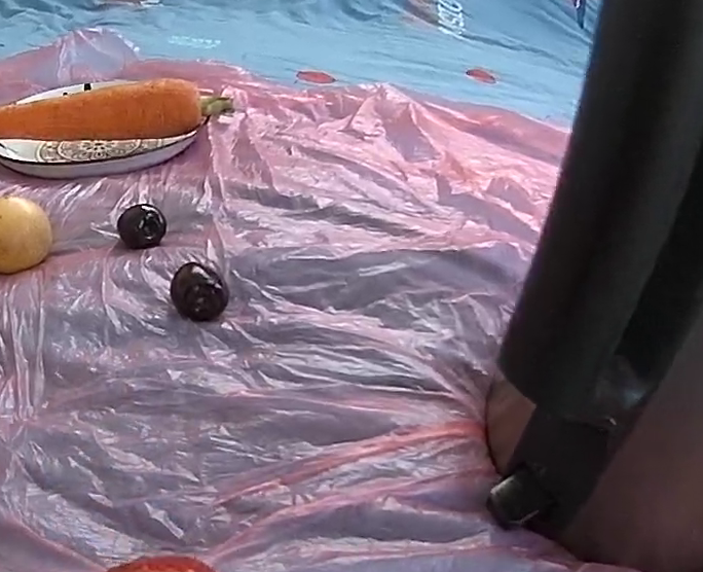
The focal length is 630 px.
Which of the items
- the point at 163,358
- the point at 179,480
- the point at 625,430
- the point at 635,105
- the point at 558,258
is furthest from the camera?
the point at 163,358

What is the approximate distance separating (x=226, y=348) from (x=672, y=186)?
217 millimetres

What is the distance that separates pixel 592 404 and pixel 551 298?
0.122 ft

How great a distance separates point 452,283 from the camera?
0.345 m

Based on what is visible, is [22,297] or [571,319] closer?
[571,319]

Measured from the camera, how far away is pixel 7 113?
1.454 ft

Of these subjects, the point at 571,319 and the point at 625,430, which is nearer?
the point at 571,319

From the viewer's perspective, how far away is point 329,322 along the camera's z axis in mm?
308

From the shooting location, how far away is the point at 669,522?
21.2 cm

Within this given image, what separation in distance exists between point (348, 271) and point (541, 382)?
0.623 ft

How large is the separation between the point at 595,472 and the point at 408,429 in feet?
0.275

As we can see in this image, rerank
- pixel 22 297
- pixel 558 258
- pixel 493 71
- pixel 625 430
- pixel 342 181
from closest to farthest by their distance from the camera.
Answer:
pixel 558 258
pixel 625 430
pixel 22 297
pixel 342 181
pixel 493 71

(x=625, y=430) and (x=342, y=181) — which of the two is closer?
(x=625, y=430)

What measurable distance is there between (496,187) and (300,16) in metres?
0.676

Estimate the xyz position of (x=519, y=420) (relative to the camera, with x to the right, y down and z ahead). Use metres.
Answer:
(0.074, 0.053, 0.264)

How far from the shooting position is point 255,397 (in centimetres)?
26.4

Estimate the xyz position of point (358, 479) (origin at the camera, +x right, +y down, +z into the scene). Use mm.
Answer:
(4, 74, 237)

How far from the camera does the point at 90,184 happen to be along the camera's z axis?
0.413 metres

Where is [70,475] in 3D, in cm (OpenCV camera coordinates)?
(-10.8, 7.3, 22.0)

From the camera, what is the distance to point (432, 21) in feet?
3.529

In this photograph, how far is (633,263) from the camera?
0.456 feet

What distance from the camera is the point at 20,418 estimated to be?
238 millimetres

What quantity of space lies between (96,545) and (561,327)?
16.9 cm
